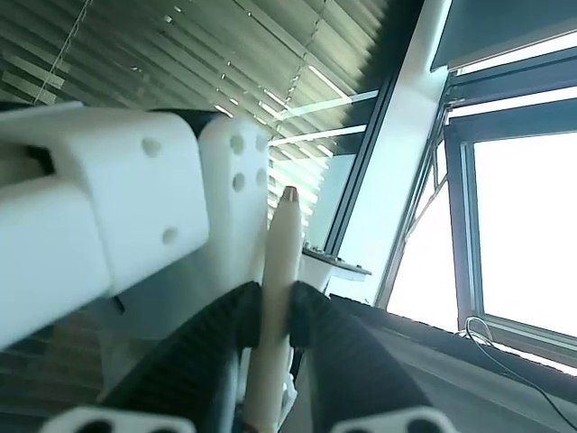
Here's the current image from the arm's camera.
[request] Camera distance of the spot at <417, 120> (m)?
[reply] 0.940 metres
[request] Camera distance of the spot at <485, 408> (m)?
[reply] 0.461 metres
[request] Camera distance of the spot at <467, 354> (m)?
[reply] 0.464 metres
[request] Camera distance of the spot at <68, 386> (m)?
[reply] 0.624 metres
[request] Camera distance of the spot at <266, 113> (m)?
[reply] 0.748 metres
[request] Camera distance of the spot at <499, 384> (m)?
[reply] 0.431 metres
